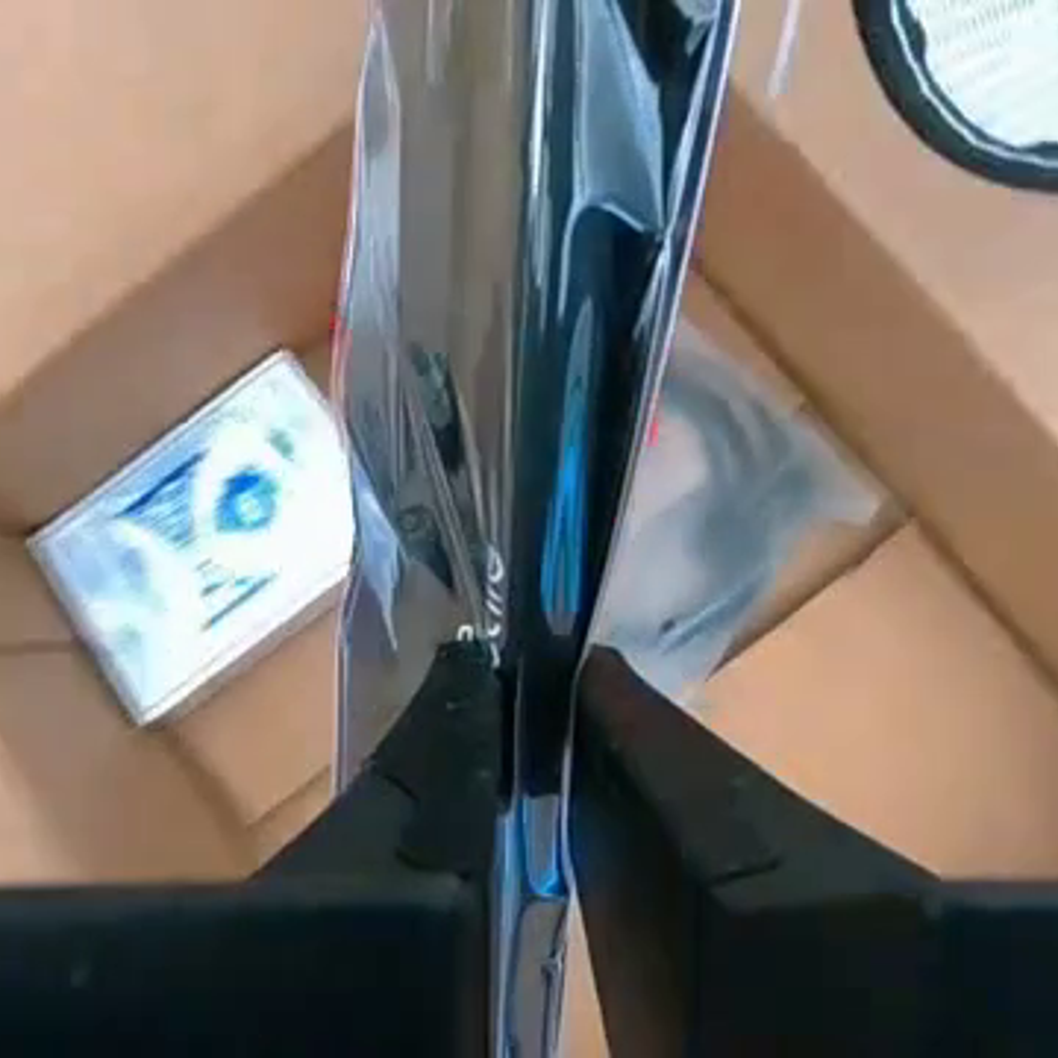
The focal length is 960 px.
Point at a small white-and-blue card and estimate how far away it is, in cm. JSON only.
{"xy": [207, 565], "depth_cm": 27.0}
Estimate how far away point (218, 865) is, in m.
0.262
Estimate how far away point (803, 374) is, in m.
0.259
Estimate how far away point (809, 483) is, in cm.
26.4
